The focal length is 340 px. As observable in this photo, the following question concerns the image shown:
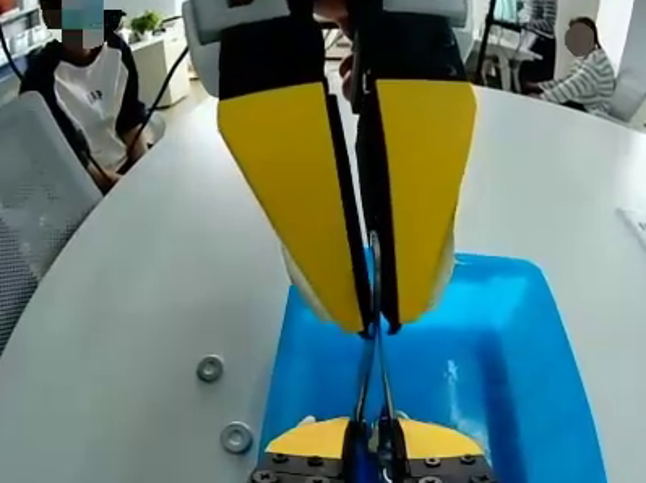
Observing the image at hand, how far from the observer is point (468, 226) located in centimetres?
25.9

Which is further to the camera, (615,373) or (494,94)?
(494,94)

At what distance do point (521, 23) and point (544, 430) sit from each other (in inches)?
74.70

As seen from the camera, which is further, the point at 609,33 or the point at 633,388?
the point at 609,33

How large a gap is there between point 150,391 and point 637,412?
11.33 inches

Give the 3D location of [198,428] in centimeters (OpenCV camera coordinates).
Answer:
(-6.5, 9.0, 14.5)

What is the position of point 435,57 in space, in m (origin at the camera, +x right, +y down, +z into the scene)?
(0.022, -0.039, 0.062)

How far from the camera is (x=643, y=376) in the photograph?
0.138 meters

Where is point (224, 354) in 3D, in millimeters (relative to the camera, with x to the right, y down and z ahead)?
(-56, 61, 179)

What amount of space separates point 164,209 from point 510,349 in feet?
0.952

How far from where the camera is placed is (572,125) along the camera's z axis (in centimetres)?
50.0

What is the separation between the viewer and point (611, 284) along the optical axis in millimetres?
202

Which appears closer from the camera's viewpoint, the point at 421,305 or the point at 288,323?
the point at 421,305

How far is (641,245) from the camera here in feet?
0.780

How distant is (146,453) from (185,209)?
20.4 cm

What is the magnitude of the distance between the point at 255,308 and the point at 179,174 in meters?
0.209

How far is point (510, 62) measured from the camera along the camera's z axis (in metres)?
1.740

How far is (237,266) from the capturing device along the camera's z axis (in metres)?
0.231

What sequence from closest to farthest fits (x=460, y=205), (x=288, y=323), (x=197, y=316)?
(x=288, y=323) → (x=197, y=316) → (x=460, y=205)

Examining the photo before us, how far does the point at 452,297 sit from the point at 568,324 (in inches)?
3.86

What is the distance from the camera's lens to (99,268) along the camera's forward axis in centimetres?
23.4

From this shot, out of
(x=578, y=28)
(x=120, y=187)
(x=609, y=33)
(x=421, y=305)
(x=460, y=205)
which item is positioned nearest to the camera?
(x=421, y=305)

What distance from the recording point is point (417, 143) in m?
0.060
